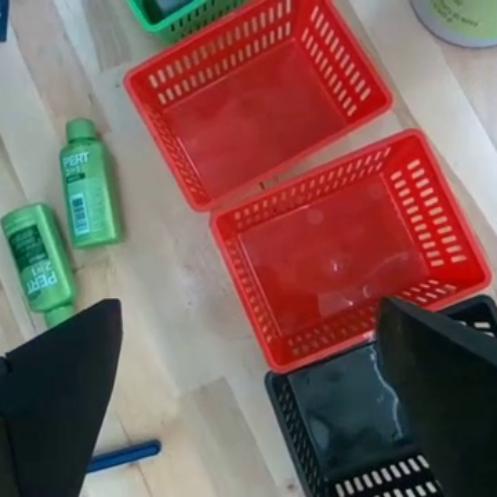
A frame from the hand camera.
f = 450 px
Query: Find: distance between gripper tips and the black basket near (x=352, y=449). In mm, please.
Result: 270
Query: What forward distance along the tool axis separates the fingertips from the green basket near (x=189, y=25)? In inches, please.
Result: 10.5
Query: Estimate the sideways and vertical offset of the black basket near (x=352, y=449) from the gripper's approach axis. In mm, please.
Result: right by 89 and down by 199
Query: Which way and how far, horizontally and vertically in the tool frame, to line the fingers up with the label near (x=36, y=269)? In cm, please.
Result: left by 14.5 and down by 7.8
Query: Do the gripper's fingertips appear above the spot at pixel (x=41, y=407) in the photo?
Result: yes
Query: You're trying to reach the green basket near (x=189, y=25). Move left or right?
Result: left
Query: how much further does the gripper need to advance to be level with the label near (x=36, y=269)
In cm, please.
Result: 21.1
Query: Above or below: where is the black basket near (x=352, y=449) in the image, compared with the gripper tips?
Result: below
